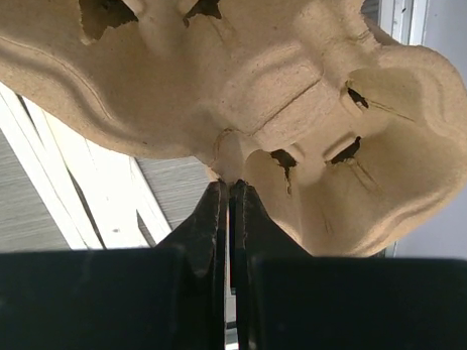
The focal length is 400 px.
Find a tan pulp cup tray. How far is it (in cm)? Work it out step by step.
Location: (178, 28)
Opposite edges: (0, 79), (460, 79)
Size in pixels = 460 − 0 = 460 px
Physical size ≈ 14.4 cm
Depth = focal length × physical size / size in pixels = 400 × 14.4 / 460 = 12.5 cm
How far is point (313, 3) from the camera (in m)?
0.123
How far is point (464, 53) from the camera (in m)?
0.241
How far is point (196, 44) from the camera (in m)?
0.138
